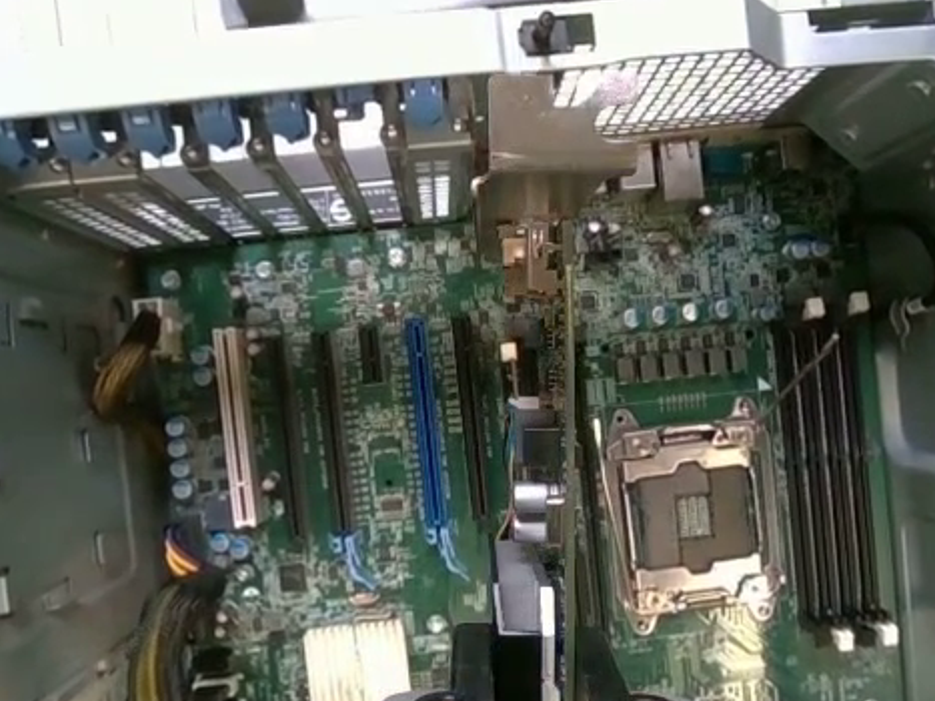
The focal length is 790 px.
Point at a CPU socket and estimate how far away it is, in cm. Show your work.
Position in the image: (687, 487)
Edges: (680, 425), (704, 606)
Apparent size = √((704 − 680)² + (606 − 425)²) = 183 px
Physical size ≈ 8.2 cm
Distance from the camera = focal length × physical size ÷ apparent size = 790 × 8.2 ÷ 183 = 35.4 cm
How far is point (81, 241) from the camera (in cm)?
30.2
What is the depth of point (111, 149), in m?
0.235
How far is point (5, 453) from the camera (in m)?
0.239
